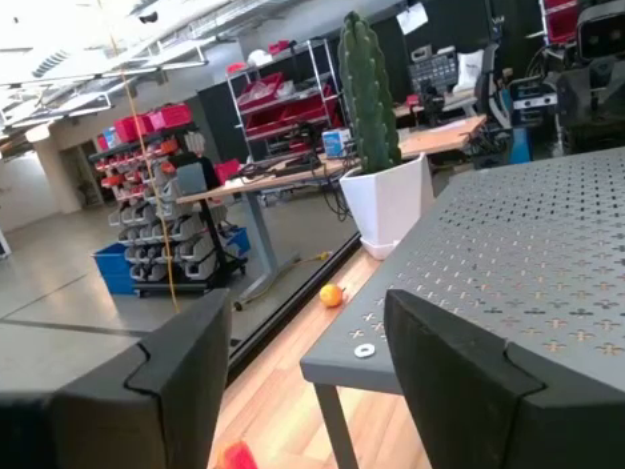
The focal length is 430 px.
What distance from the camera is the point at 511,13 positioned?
407.6 cm

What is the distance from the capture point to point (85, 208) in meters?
5.764

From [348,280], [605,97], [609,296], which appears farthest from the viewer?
[348,280]

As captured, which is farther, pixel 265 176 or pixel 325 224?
pixel 325 224

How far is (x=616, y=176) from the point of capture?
309 mm

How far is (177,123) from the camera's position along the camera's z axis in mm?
2909

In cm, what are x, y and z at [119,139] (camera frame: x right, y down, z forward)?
(-141.5, -69.9, 303.3)

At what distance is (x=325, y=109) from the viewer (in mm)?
4815

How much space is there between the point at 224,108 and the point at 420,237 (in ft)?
17.829

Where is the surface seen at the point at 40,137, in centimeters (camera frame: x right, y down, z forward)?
(-347.7, -124.0, 519.0)

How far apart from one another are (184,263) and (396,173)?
266.4 centimetres

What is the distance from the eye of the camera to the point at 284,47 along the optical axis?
4.908 meters

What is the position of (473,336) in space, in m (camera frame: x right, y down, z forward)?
(0.029, 0.018, 0.080)

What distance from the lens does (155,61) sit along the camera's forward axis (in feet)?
17.387

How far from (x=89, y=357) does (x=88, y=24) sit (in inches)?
154.92

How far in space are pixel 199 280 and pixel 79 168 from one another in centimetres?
367.6

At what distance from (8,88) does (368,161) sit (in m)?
5.850

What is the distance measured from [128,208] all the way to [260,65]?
2644 millimetres

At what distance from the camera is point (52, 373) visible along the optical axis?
8.020 feet

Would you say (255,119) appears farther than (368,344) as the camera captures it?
Yes

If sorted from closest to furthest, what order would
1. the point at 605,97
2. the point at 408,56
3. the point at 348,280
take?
the point at 605,97
the point at 348,280
the point at 408,56

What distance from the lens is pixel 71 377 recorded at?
2.347 m

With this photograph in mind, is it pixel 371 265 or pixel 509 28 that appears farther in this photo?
pixel 509 28
